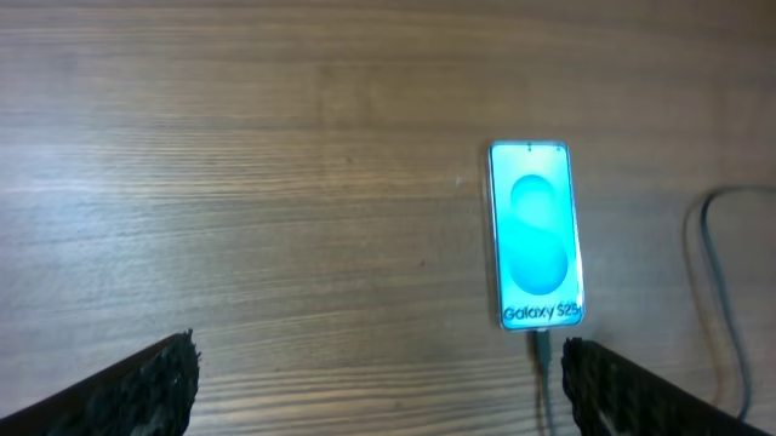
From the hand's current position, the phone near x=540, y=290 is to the right.
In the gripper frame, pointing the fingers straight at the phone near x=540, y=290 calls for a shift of 118 millimeters right and 111 millimeters down.
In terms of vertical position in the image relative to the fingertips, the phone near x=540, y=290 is further up.
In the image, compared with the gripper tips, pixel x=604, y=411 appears lower.
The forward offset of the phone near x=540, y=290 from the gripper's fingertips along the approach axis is 178 millimeters.
